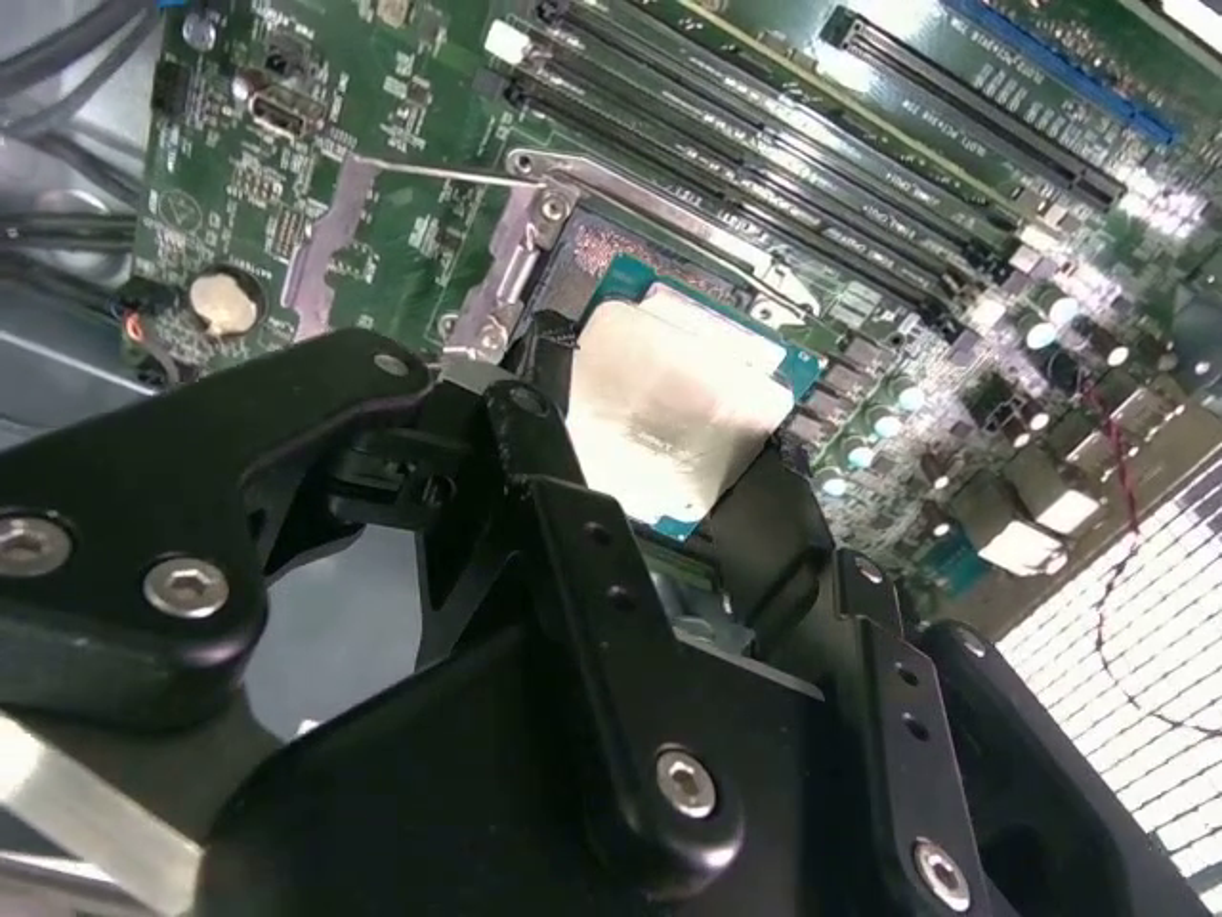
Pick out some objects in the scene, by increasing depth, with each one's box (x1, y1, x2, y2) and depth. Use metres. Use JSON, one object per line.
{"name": "blue expansion slot", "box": [941, 0, 1180, 145], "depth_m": 0.184}
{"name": "black memory slot", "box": [823, 8, 1125, 210], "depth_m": 0.195}
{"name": "black memory slot", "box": [519, 76, 932, 311], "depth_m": 0.204}
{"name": "black memory slot", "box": [561, 4, 999, 264], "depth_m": 0.211}
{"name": "green computer motherboard", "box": [136, 0, 1222, 590], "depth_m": 0.212}
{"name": "black memory slot", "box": [552, 50, 947, 292], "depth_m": 0.216}
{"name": "black cable", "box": [25, 132, 143, 208], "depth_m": 0.229}
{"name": "black cable", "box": [0, 212, 137, 237], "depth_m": 0.232}
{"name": "black cable", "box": [0, 235, 134, 254], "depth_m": 0.234}
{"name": "thin red wire", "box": [1081, 382, 1222, 737], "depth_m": 0.237}
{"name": "black cable", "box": [137, 323, 183, 388], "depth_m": 0.244}
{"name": "black cable", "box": [0, 250, 120, 325], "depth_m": 0.251}

